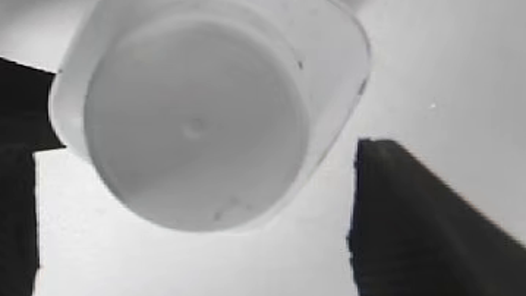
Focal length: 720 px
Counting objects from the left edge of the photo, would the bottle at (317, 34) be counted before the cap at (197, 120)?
no

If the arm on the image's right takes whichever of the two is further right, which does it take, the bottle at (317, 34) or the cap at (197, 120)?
the bottle

